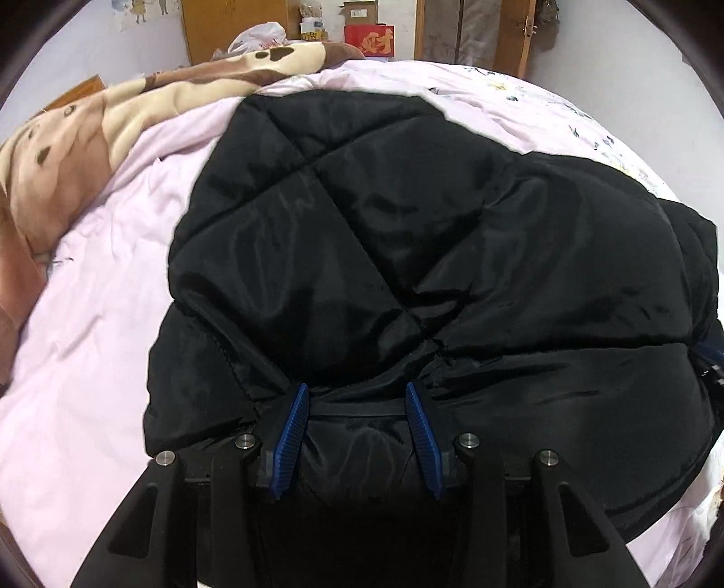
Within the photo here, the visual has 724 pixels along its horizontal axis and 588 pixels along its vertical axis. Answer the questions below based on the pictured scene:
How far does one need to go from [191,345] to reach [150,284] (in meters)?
0.16

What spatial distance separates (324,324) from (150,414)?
3.73 inches

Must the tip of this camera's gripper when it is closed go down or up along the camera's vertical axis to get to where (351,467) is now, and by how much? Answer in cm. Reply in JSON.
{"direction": "down", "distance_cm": 2.1}

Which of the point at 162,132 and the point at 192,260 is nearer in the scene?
the point at 192,260

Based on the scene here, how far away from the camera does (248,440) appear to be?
0.07 meters

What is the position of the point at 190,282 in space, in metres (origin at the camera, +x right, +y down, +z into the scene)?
(-0.078, -0.016, 0.111)

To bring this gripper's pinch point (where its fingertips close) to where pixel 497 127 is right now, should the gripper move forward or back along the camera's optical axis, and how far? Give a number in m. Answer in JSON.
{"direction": "forward", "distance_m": 0.203}

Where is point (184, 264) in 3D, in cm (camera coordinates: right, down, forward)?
(-8.2, -2.4, 11.1)

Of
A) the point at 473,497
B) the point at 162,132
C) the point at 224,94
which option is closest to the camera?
the point at 473,497

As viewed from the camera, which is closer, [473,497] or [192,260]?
[473,497]

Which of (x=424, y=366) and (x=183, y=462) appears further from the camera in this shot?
(x=424, y=366)

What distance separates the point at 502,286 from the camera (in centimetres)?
11.0

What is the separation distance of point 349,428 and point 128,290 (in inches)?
10.20

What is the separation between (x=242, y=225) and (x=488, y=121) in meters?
0.45

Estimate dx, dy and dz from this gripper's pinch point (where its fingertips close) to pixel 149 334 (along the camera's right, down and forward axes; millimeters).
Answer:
(-173, -19, 51)

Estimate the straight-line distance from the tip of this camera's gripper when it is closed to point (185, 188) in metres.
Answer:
0.31

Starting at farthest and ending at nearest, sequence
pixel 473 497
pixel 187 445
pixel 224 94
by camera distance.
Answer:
1. pixel 224 94
2. pixel 187 445
3. pixel 473 497

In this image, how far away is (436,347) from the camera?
0.12 meters

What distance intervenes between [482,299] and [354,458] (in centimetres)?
8.3

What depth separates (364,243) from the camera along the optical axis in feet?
0.37

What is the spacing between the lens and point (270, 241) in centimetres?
11.1

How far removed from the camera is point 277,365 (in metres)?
0.12

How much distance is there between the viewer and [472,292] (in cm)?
11.2

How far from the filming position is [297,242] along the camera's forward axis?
0.11 m

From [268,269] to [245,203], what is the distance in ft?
0.12

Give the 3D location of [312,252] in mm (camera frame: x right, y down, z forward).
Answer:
(-19, -26, 111)

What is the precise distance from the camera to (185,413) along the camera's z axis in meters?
0.10
